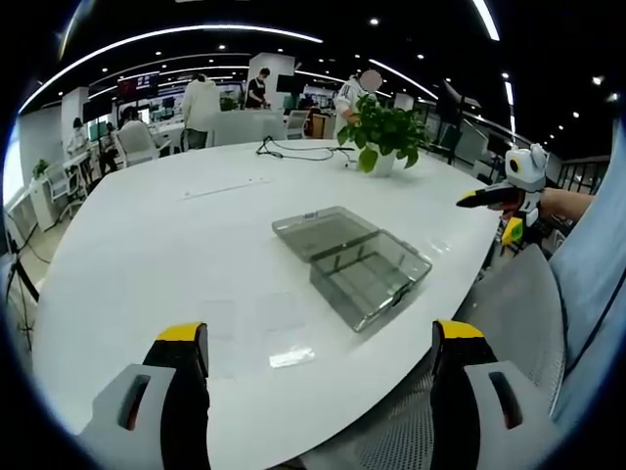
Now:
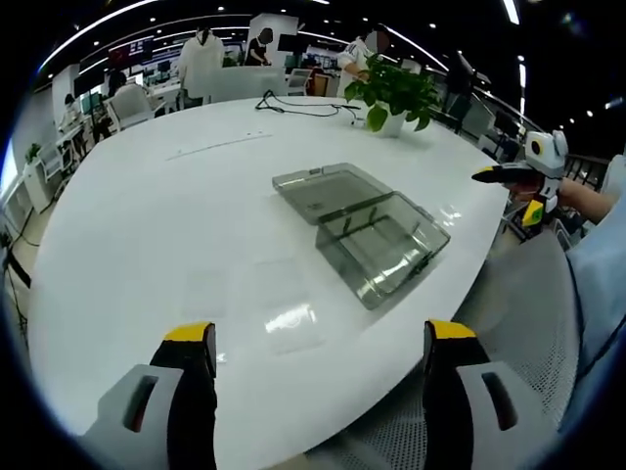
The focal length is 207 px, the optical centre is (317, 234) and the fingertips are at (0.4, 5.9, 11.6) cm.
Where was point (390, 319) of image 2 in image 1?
[377, 340]
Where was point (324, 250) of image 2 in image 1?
[317, 284]
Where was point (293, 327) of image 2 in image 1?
[290, 351]
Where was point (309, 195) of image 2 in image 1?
[304, 237]
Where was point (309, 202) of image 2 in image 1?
[304, 243]
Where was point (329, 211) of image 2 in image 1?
[321, 250]
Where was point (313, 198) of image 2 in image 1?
[307, 239]
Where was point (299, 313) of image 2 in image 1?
[295, 339]
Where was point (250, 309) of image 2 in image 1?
[251, 336]
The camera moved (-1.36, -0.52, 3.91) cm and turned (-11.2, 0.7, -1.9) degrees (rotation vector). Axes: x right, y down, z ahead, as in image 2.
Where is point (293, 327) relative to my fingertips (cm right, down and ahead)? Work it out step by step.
Same point in image 1: (290, 351)
Lens distortion: too large to triangulate
Estimated depth ≈ 18.7 cm
Right of the camera ≈ -2.4 cm
Down from the camera ≈ 9.2 cm
From the fingertips = (right, down, depth) - fingertips = (-2.4, 9.2, 18.7) - (0.4, 5.9, 11.6) = (-2.8, 3.3, 7.1) cm
Is that point where the fingertips would close? no
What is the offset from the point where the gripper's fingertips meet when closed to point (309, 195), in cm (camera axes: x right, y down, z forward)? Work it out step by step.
Same point in image 1: (304, 237)
Lens distortion: small
Corrected for the turn = (304, 237) rotated by (11.2, -0.7, 1.9) degrees = (302, 196)
Disparity in x = 302 - 309 = -7 px, too small to triangulate
Estimated depth ≈ 29.4 cm
Right of the camera = (x - centre x) · depth / focal length = (309 - 317) · 29.4 / 207 = -1.1 cm
Down from the camera = (y - centre y) · depth / focal length = (195 - 234) · 29.4 / 207 = -5.5 cm
From the fingertips = (right, down, depth) - fingertips = (-1.1, -5.5, 29.4) - (0.4, 5.9, 11.6) = (-1.5, -11.4, 17.8) cm
Is that point where the fingertips would close? no
